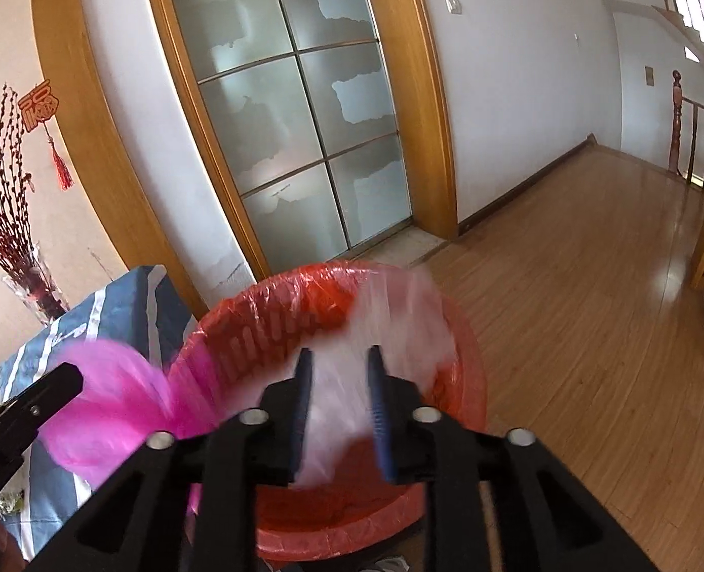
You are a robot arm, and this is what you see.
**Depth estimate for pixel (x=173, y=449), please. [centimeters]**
6.1

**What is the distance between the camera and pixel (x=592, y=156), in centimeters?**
227.5

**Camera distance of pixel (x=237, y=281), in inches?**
40.7

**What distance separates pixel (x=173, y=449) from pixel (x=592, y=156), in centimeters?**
361.3

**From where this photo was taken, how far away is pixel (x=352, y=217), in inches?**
61.5

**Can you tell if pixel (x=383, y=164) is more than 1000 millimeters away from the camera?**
yes

